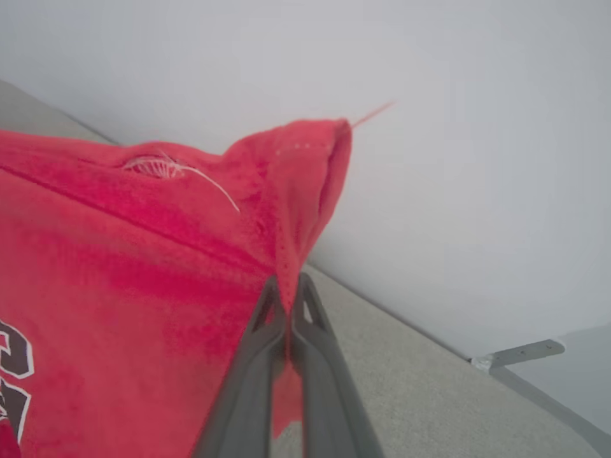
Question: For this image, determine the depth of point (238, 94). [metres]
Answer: 0.376 metres.

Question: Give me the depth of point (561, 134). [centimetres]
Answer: 29.1 centimetres.

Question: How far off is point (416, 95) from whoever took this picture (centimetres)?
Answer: 30.7 centimetres.

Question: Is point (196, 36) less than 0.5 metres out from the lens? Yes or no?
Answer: Yes.

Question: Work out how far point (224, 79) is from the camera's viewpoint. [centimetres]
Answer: 36.6 centimetres.

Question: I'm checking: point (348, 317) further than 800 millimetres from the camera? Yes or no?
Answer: No.

